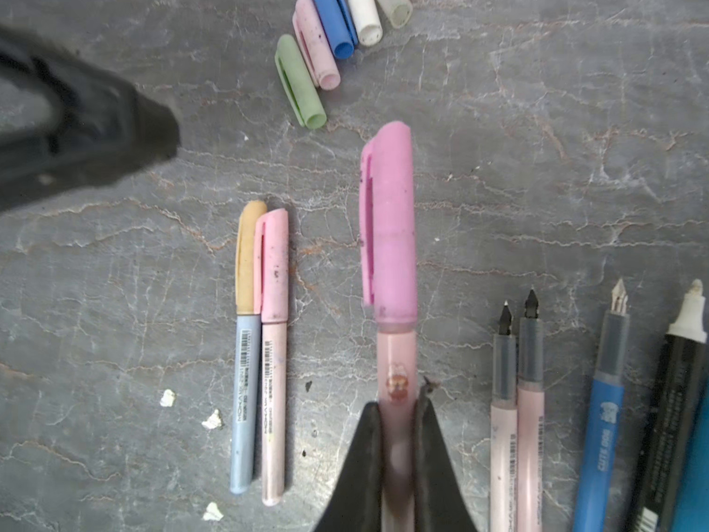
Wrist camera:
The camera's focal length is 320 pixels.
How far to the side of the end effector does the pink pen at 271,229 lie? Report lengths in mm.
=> left by 67
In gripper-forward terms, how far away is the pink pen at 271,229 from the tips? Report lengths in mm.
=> 94
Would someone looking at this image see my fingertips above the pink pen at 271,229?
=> no
